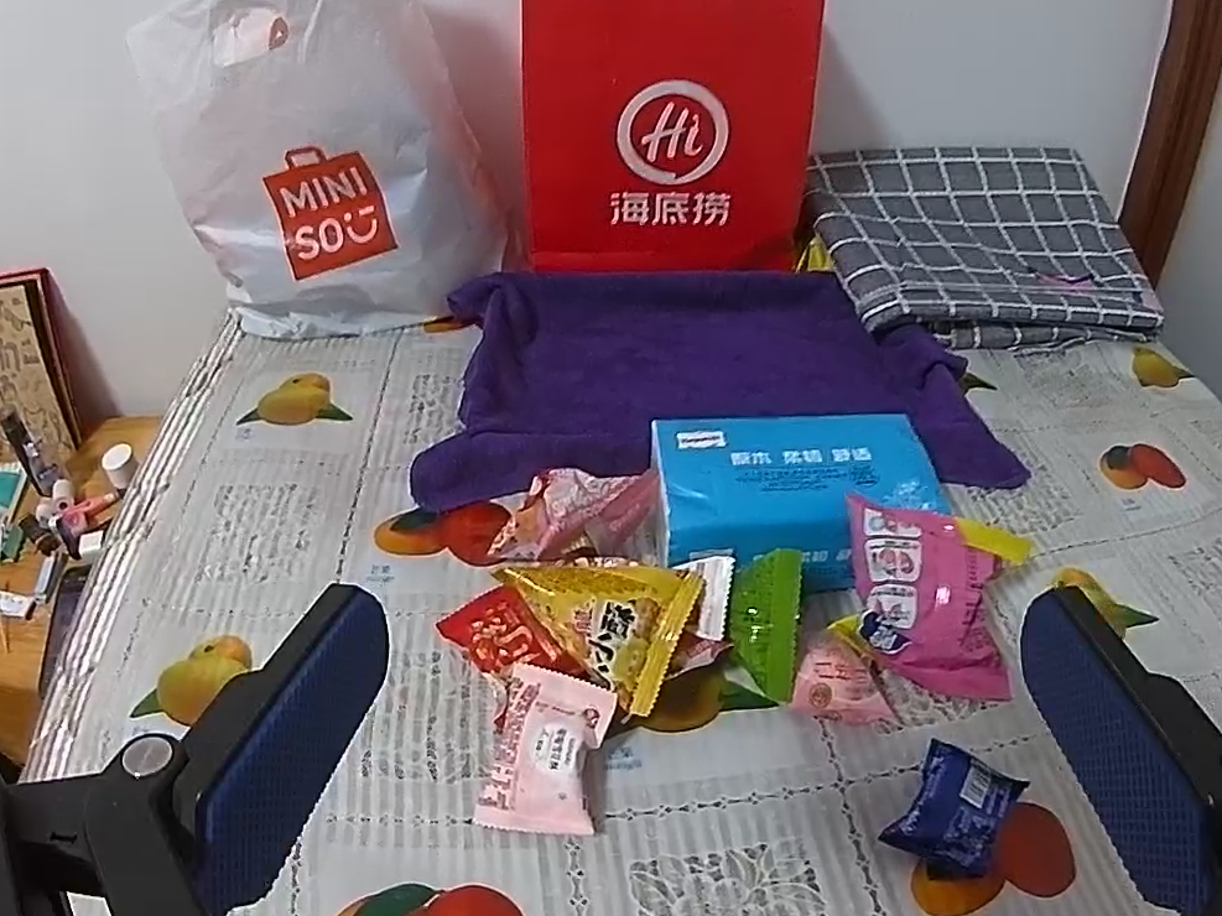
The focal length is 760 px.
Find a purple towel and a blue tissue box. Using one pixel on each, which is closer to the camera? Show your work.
Purple towel: at (671, 345), depth ≈ 59.5 cm
Blue tissue box: at (795, 506), depth ≈ 38.4 cm
Depths: 38.4 < 59.5
Closer: blue tissue box
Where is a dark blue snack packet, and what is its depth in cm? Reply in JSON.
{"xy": [952, 803], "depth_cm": 28.6}
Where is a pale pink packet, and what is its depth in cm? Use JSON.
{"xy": [547, 748], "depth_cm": 29.5}
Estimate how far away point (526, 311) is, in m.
0.591
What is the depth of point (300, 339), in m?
0.574
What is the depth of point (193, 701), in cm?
30.0
